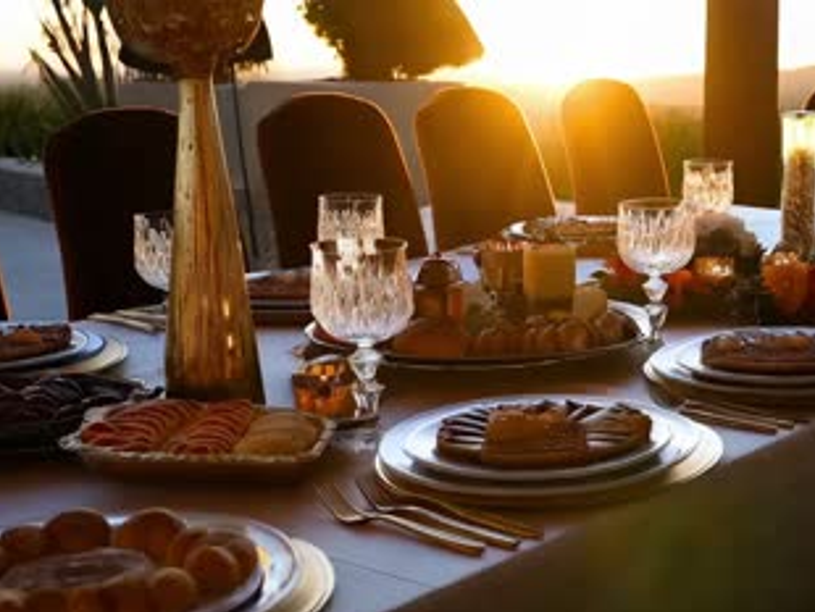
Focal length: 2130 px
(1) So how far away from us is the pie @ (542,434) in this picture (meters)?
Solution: 1.9 m
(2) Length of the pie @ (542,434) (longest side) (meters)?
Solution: 0.2 m
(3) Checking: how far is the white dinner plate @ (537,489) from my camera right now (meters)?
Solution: 1.9 m
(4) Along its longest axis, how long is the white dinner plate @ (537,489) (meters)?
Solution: 0.3 m
